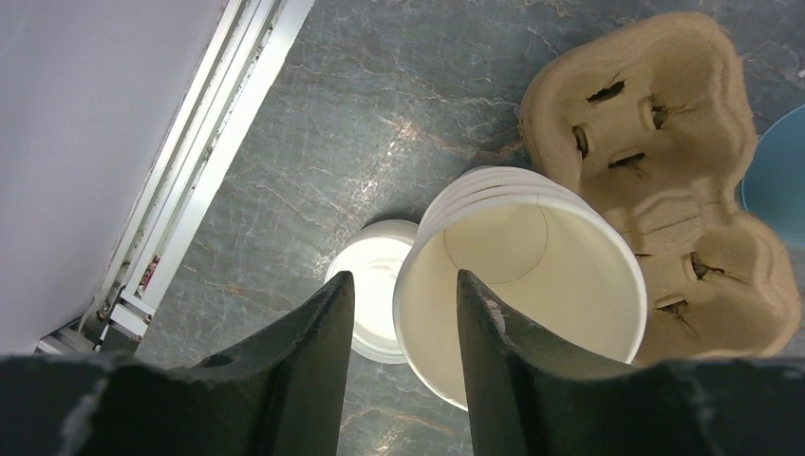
Rotate this picture by 180°. Which side is the blue cup at column 773, row 184 on relative to the brown pulp cup carrier at column 638, row 127, right or left?
Left

Is the claim 'the brown pulp cup carrier at column 638, row 127 is not on the right side of the photo' correct?
No

If a push sent the white lid at column 373, row 256 sliding away from the blue cup at column 773, row 184, which direction would it head from the camera's viewpoint, left or right?
Left

